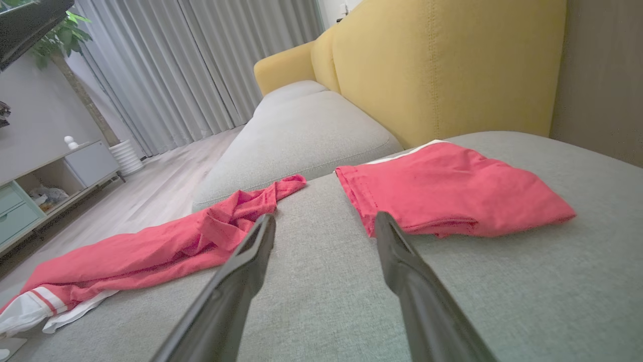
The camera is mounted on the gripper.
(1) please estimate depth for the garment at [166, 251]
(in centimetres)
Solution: 27.1 centimetres
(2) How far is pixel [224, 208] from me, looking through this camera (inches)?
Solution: 12.3 inches
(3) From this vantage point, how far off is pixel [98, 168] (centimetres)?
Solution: 231.2 centimetres
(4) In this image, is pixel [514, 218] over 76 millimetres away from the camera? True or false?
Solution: true
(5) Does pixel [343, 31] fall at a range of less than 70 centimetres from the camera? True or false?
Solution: false
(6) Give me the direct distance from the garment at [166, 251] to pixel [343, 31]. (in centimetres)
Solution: 111.6 centimetres
